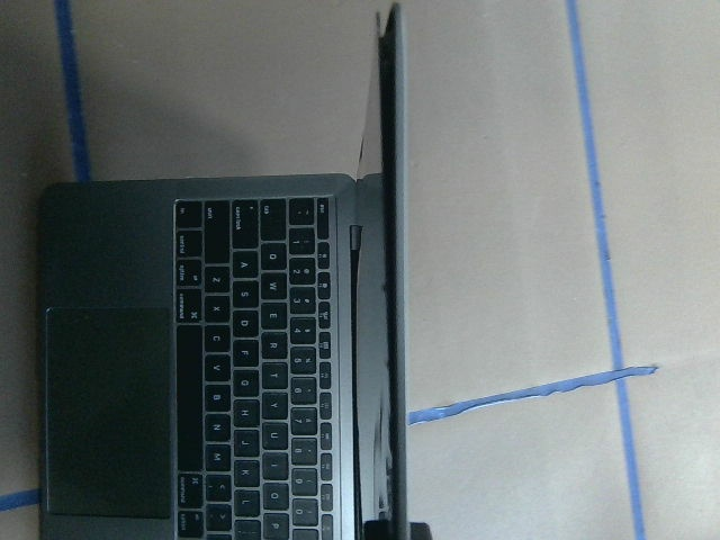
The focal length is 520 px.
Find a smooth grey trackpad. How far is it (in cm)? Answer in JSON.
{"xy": [108, 354], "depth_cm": 31.1}
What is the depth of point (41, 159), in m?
0.353
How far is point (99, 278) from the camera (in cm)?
31.7
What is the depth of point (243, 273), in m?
0.297
